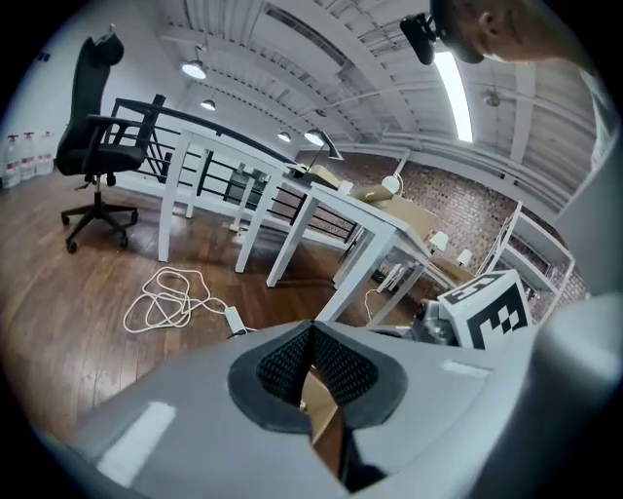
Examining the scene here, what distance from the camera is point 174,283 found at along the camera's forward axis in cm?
61.1

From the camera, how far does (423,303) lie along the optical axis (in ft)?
0.396

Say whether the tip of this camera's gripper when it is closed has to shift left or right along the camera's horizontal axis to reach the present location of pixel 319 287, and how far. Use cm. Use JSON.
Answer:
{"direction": "right", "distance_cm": 9.1}

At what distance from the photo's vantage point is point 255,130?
4.092m

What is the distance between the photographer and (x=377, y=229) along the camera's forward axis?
0.450 metres

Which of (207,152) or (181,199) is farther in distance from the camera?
(181,199)

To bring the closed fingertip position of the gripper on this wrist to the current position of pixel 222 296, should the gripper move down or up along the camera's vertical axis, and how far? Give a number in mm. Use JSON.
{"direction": "down", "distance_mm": 210}

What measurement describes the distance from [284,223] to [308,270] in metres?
1.012

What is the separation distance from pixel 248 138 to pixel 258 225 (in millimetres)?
1310

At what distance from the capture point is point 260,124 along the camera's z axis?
4.037 m

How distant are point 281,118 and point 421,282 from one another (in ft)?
20.125

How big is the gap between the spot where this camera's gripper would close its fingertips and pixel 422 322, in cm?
10.4

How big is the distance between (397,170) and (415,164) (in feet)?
1.266

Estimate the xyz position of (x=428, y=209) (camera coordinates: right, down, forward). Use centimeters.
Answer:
(205.2, -70.0, 205.5)

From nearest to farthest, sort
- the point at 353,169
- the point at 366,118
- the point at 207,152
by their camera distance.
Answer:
the point at 207,152
the point at 366,118
the point at 353,169

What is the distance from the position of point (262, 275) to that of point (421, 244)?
39.83 inches

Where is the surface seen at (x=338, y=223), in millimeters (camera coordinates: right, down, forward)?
(592, -531, 2909)

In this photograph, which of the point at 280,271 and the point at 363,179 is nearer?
the point at 280,271

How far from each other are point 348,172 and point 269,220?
2.814 m

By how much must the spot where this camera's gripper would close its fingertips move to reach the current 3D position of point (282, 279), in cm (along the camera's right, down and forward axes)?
(-22.1, 18.5, 105.2)

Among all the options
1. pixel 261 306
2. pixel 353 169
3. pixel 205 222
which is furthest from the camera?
pixel 353 169

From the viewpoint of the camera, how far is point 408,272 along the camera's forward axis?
85.73 inches

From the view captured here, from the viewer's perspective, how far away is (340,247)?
3.019m

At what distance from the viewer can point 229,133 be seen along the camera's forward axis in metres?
1.247

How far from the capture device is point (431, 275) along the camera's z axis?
141.3 centimetres

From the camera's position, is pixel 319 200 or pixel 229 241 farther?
pixel 229 241

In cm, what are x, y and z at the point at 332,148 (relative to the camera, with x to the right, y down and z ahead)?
(20.3, -88.1, 111.9)
